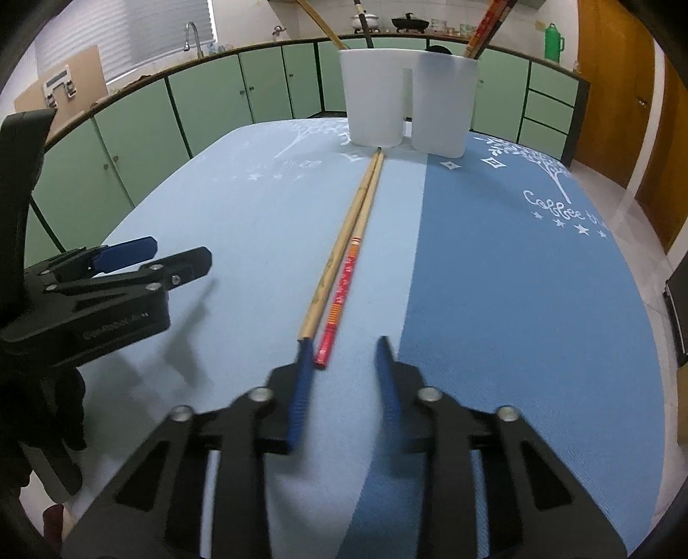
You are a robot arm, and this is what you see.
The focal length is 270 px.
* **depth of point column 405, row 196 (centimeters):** 21
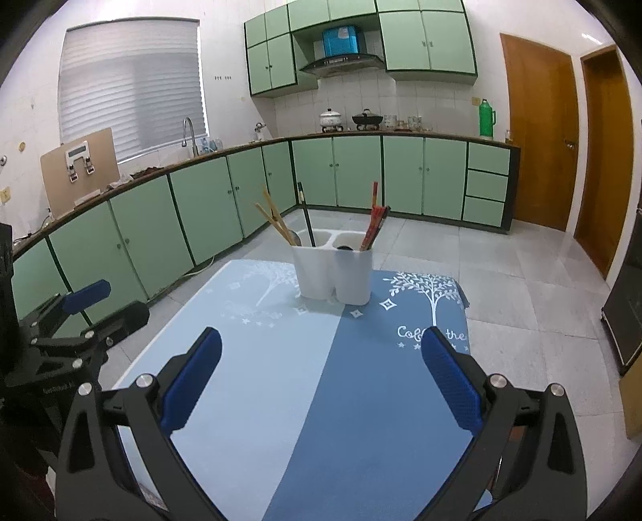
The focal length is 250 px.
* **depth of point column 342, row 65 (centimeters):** 178
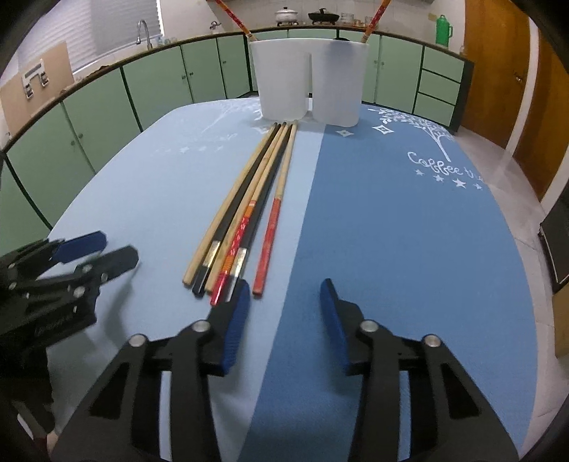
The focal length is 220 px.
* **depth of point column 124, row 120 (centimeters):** 96
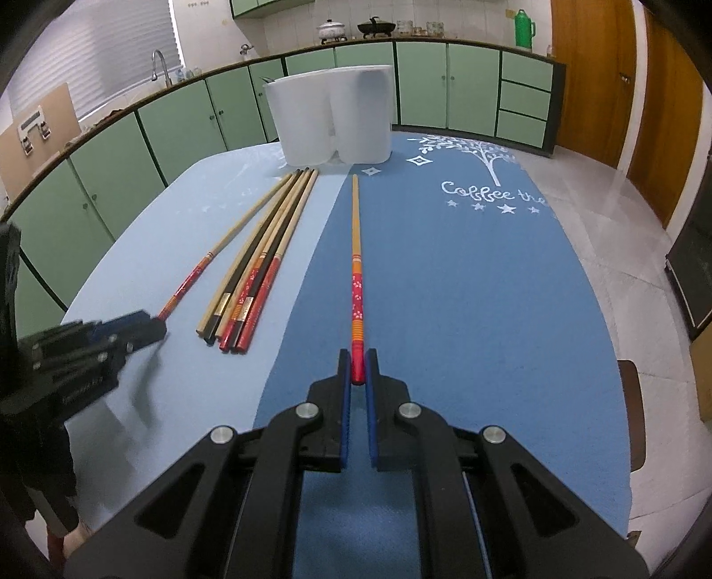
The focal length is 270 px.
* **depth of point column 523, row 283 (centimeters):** 17
